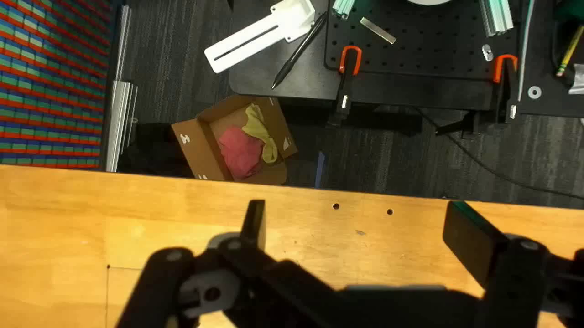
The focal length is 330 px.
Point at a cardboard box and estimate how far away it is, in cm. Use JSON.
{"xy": [199, 131], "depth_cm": 125.9}
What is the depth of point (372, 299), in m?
0.090
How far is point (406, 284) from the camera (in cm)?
50.3
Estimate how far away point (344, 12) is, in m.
0.496
